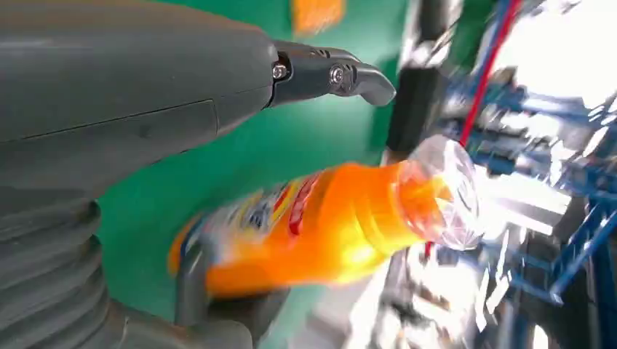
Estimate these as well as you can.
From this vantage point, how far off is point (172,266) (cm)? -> 35.2 centimeters
